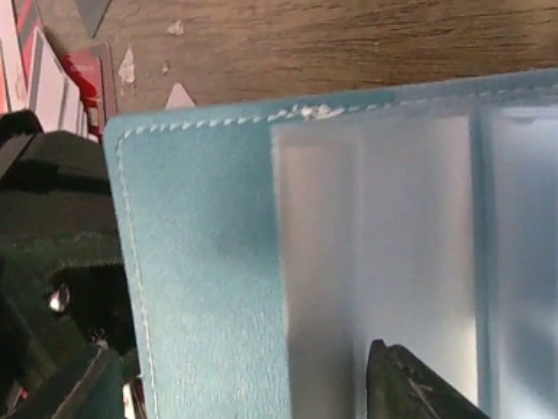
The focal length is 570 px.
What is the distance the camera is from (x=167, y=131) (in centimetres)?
9.4

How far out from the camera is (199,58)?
18.7cm

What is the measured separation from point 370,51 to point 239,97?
0.174 ft

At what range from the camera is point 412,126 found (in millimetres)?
95

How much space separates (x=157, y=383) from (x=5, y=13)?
1.018ft

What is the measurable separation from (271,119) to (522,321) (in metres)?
0.059

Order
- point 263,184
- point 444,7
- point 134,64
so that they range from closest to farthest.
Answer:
point 263,184 → point 444,7 → point 134,64

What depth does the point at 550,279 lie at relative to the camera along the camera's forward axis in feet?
0.335

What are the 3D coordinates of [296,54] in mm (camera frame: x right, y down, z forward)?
(5, -42, 152)

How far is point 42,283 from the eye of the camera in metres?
0.135

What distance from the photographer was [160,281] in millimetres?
103

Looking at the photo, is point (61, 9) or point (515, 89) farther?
point (61, 9)

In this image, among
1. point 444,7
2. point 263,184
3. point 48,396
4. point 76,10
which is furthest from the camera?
point 76,10

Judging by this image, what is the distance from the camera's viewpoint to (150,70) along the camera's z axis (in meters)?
0.213

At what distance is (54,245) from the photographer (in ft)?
0.425

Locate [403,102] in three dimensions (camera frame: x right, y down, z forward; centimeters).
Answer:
(2.0, -1.8, 9.4)

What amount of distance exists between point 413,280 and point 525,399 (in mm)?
33

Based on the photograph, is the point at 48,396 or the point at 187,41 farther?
the point at 187,41

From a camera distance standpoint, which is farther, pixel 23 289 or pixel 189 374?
pixel 23 289

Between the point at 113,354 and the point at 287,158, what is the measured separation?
43 mm

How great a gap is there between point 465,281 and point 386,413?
0.097 ft

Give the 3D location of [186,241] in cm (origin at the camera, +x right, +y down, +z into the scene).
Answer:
(-1.6, 0.6, 9.9)

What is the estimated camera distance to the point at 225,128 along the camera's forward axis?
9.2 cm
